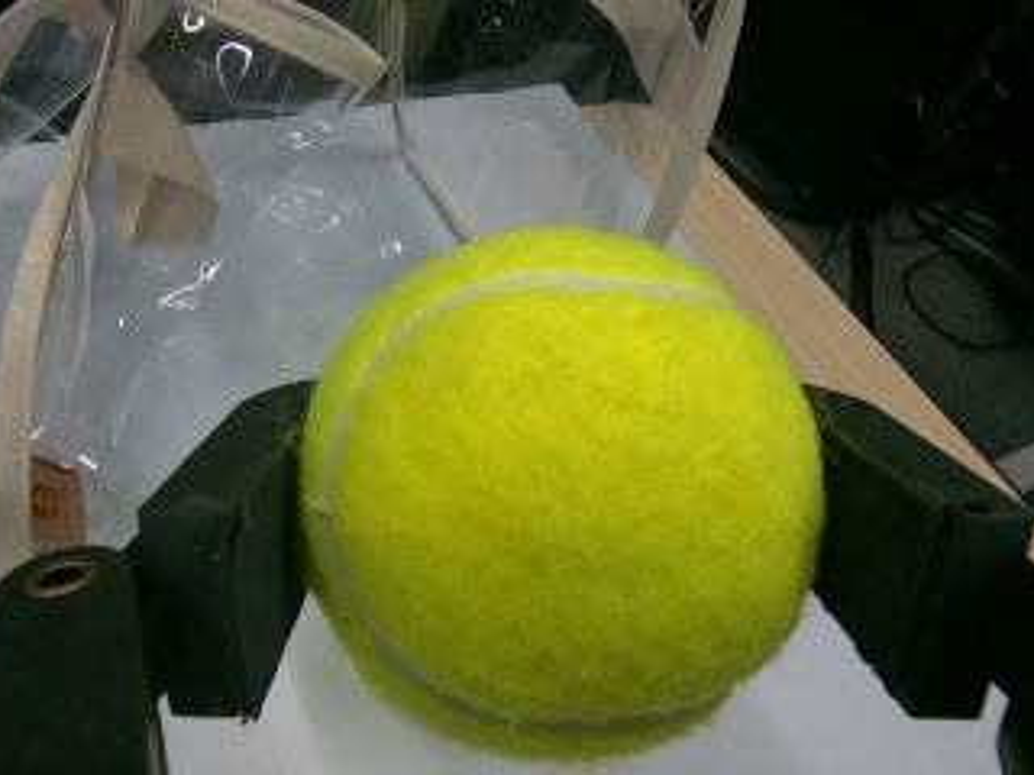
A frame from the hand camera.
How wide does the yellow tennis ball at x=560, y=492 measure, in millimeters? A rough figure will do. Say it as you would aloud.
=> sixty millimetres
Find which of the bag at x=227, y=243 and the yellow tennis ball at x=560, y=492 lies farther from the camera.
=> the bag
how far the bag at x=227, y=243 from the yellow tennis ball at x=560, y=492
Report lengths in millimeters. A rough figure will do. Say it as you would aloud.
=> three hundred thirty millimetres
